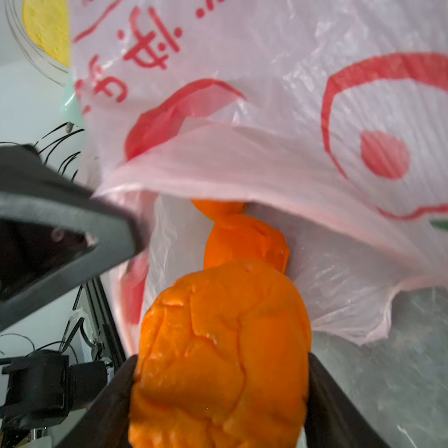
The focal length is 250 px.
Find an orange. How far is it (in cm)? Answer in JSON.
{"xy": [220, 389], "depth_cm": 6.9}
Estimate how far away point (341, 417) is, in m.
0.065
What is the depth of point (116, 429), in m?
0.073
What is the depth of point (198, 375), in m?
0.071
